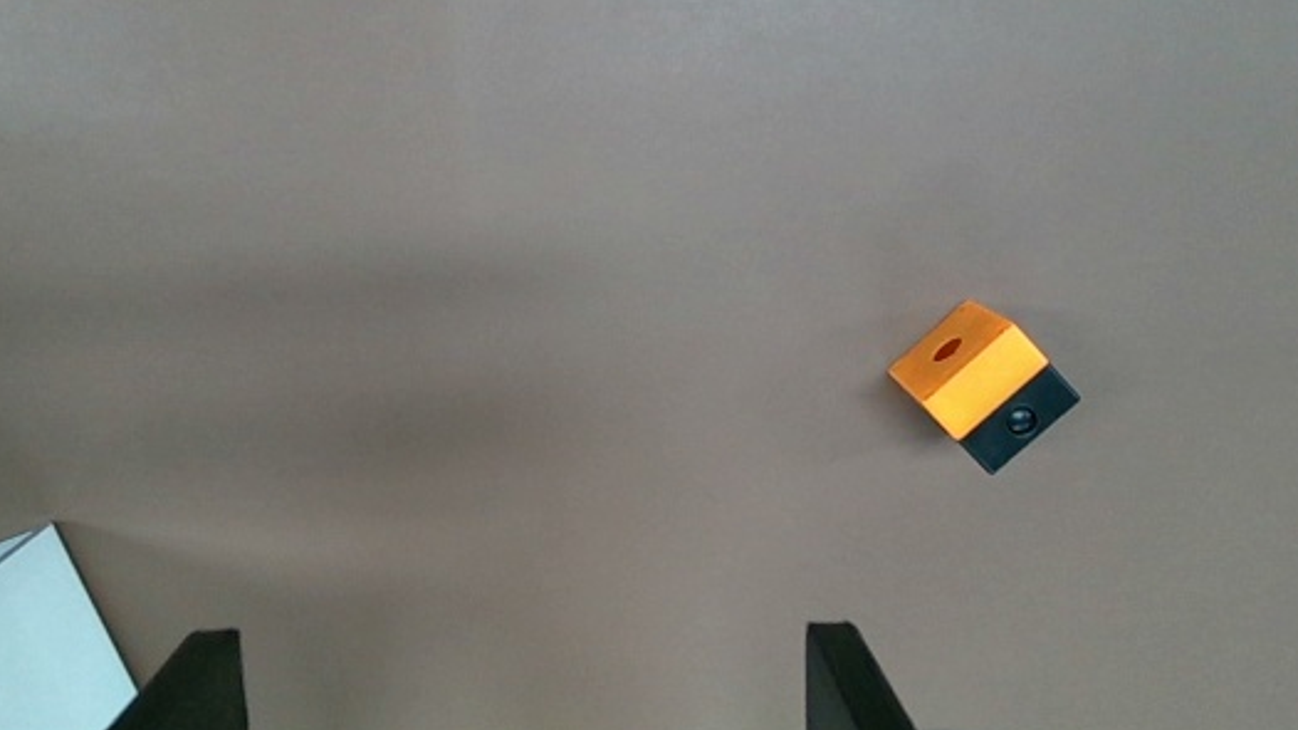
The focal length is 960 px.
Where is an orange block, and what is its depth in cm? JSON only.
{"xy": [975, 357], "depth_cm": 56.5}
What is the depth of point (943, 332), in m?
0.620
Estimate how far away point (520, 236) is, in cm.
62.5
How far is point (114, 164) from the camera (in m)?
0.619
